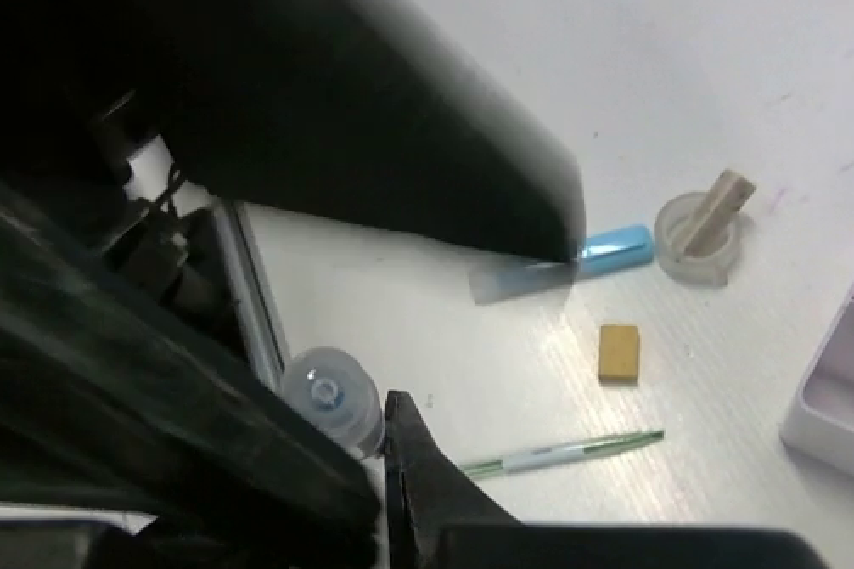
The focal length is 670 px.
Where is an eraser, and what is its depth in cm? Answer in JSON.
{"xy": [620, 342], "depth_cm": 39.6}
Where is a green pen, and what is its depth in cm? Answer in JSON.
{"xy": [605, 445], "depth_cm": 38.5}
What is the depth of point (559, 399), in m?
0.408
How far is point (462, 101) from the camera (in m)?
0.077
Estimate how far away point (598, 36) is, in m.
0.500
